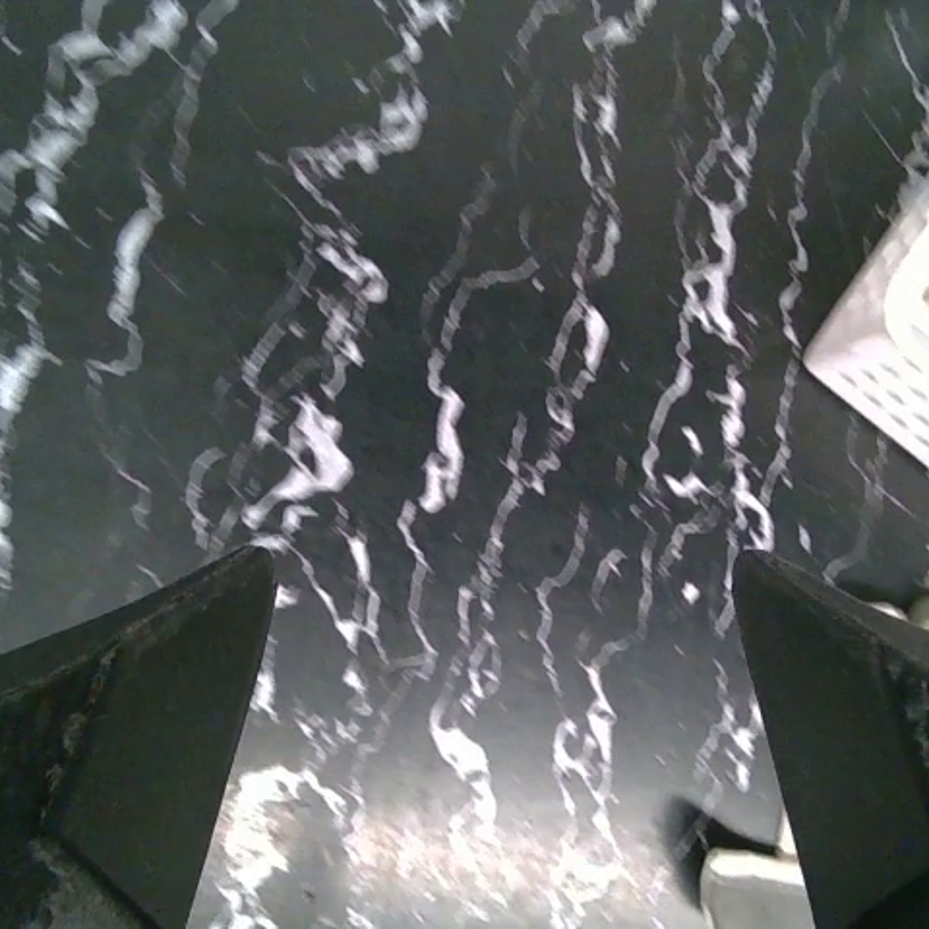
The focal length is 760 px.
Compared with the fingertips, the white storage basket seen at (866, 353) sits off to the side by 14.0cm right.
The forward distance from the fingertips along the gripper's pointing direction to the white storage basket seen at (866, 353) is 14.4cm.
